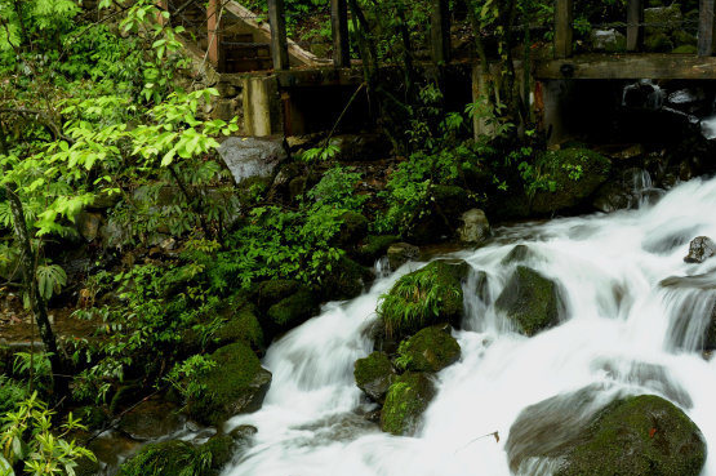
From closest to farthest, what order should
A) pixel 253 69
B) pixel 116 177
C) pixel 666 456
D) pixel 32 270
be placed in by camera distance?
1. pixel 666 456
2. pixel 32 270
3. pixel 116 177
4. pixel 253 69

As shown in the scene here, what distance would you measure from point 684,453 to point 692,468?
0.12 m

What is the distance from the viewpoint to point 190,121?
6602 millimetres

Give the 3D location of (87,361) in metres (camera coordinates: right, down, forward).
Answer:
(-2.50, 1.14, 8.36)

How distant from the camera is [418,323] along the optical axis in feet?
28.0

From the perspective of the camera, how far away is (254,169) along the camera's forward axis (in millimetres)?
10883

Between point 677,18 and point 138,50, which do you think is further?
point 677,18

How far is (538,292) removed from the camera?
28.5ft

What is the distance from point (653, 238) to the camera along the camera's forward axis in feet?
31.6

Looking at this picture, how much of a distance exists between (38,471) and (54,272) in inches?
94.4

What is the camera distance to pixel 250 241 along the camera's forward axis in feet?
31.5

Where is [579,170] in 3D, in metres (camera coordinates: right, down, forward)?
(2.58, -0.78, 10.48)

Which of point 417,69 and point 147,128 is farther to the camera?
point 417,69

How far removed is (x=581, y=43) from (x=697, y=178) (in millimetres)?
2160

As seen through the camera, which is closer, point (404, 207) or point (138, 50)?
point (138, 50)

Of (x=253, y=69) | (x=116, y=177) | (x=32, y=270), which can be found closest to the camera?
(x=32, y=270)

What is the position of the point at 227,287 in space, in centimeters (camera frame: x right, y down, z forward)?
(-133, 50, 925)

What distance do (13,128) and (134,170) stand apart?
200 cm

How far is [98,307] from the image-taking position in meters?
9.47

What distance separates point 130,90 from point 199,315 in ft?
7.36

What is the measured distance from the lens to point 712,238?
9.33 m

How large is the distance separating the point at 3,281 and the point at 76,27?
4.50m

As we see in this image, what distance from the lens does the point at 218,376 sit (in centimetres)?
818
